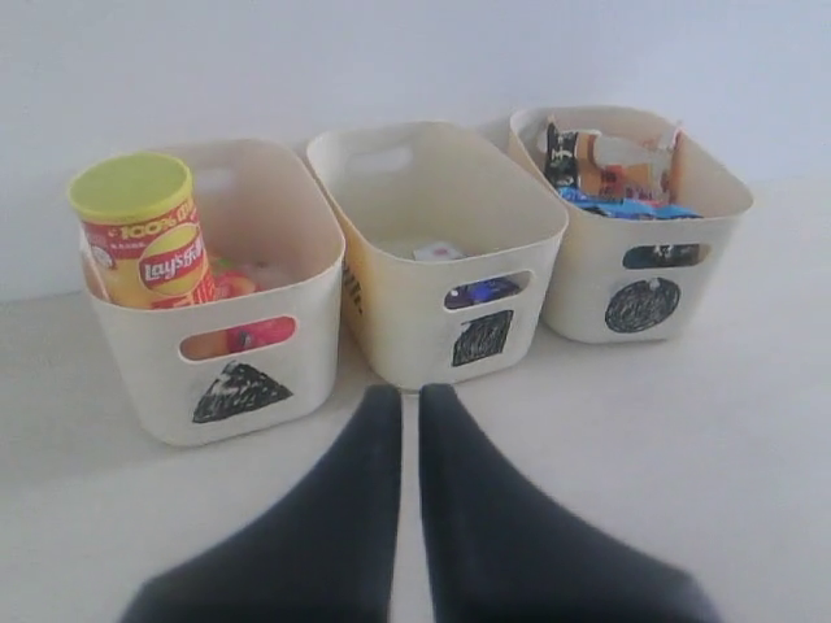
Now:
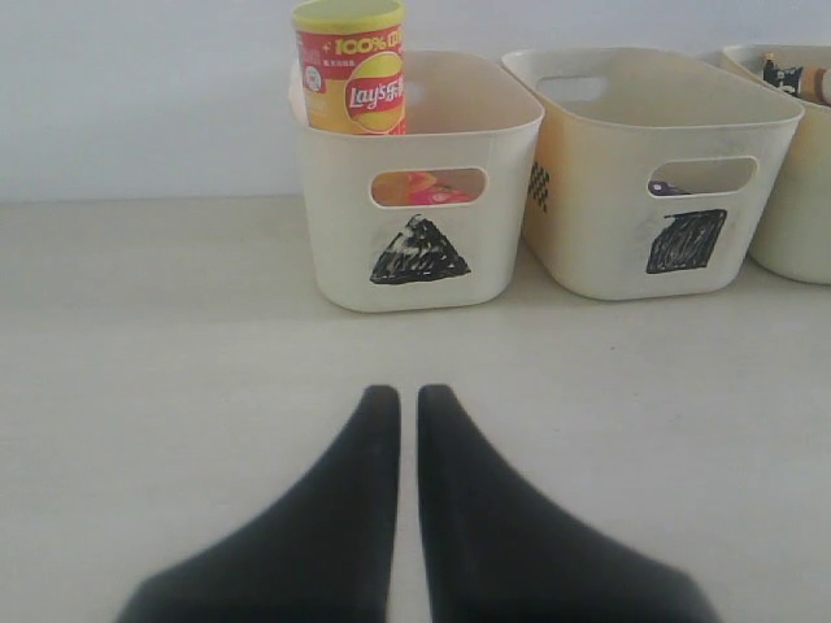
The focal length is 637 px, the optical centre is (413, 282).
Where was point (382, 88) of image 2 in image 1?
[178, 258]
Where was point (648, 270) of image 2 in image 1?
[454, 364]
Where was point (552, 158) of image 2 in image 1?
[360, 272]
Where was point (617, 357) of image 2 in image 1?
hidden
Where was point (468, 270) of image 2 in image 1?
[290, 394]
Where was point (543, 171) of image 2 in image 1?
[354, 279]
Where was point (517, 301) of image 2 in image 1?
[340, 407]
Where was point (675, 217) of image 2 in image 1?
[471, 322]
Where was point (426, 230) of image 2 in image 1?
[243, 372]
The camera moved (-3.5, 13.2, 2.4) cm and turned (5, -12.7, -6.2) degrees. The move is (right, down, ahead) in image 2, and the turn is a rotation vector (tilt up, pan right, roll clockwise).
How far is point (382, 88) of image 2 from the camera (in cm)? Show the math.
Same point in image 1: (178, 258)
Lens distortion: small
Without the rotation = (178, 258) rotated by (-5, 12.7, 6.2) degrees = (329, 297)
Disparity in y = 297 - 88 = 209 px
Pixels from centre = 297 - 282 = 15 px
Depth = (focal length × move down - pixels from centre × move ahead) / disparity = (637 × 13.2 - 15 × 2.4) / 209 = (8408.4 - 36) / 209 = 8372.4 / 209 = 40.1 cm
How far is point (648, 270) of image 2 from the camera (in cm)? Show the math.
Same point in image 1: (454, 364)
Lens distortion: small
Without the rotation = (454, 364) rotated by (-5, 12.7, 6.2) degrees = (589, 438)
Disparity in y = 438 - 270 = 168 px
Pixels from centre = 438 - 282 = 156 px
Depth = (focal length × move down - pixels from centre × move ahead) / disparity = (637 × 13.2 - 156 × 2.4) / 168 = (8408.4 - 374.4) / 168 = 8034 / 168 = 47.8 cm
